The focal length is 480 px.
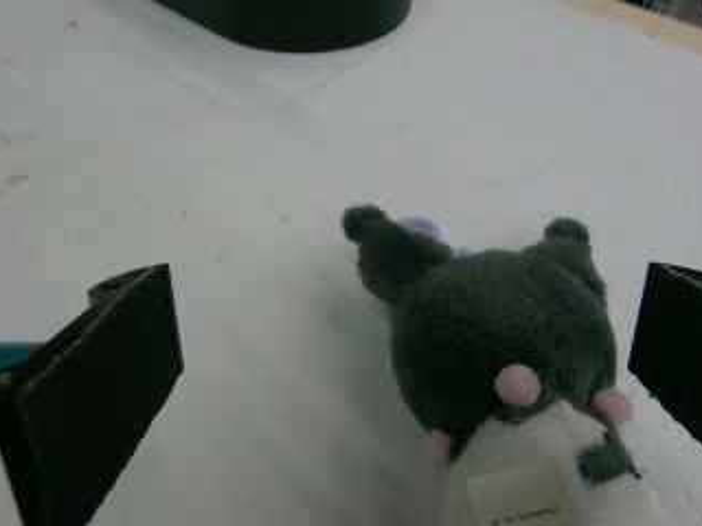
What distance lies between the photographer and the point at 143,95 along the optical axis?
26.0 centimetres

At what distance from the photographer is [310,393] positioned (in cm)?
16.3

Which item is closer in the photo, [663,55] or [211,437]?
[211,437]

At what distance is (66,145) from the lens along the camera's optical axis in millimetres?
234

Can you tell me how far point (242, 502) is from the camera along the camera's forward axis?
142mm

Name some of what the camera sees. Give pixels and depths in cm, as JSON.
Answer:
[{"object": "small dark grey plush toy", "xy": [503, 327], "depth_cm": 11.9}]

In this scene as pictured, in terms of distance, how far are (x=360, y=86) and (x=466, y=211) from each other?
0.106 meters

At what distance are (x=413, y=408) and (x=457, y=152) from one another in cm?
14.6

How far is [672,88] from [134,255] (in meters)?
0.308

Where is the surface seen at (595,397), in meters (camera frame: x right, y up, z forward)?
(0.062, -0.034, 0.120)

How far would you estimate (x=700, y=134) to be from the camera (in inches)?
9.99

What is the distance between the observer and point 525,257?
13.9 cm

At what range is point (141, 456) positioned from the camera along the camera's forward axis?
149mm

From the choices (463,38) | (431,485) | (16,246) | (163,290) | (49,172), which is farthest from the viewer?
(463,38)

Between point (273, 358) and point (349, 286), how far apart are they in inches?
1.64

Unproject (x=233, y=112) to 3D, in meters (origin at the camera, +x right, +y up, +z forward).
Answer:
(-0.062, 0.080, 0.253)

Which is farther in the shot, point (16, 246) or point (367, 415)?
point (16, 246)

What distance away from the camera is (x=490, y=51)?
0.298 m
